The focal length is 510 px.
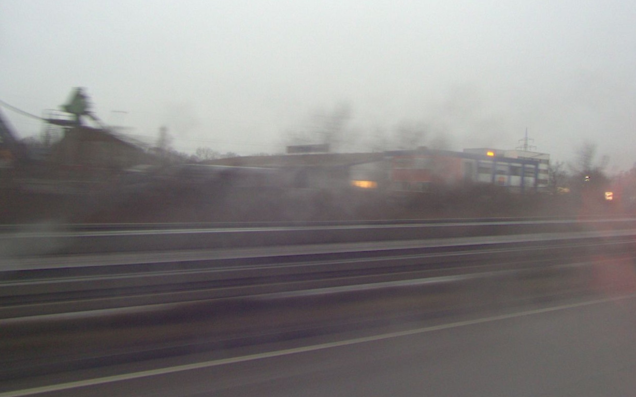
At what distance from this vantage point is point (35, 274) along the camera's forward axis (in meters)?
5.38

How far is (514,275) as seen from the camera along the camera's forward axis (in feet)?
30.1

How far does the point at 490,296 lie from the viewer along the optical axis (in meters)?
7.74

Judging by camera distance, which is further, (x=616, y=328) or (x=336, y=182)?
(x=336, y=182)

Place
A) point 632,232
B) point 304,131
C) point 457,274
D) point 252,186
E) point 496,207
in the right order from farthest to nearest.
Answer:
point 496,207
point 304,131
point 252,186
point 457,274
point 632,232

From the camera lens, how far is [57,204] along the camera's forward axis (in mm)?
17792

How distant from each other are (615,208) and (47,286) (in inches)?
270

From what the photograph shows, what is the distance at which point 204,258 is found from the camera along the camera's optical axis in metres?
6.43

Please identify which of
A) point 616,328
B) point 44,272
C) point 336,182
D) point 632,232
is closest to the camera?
point 44,272

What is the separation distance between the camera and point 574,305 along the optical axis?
7.01m

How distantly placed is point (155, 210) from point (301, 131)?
12818 millimetres

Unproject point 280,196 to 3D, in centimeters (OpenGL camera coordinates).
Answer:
(-172, 10, -2335)

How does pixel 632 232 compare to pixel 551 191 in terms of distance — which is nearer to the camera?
pixel 632 232

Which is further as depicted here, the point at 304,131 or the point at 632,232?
the point at 304,131

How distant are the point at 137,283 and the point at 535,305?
5303mm

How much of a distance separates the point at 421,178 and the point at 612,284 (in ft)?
95.4

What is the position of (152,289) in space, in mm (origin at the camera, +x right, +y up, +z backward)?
(-1773, -937, -5359)

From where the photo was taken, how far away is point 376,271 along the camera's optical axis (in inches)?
277

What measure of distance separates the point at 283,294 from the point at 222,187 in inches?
596

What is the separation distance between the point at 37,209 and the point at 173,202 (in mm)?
4911

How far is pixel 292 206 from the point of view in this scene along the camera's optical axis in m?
22.8

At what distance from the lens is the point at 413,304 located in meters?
6.93

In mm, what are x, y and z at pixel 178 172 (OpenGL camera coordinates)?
(-7104, 1242, -25515)
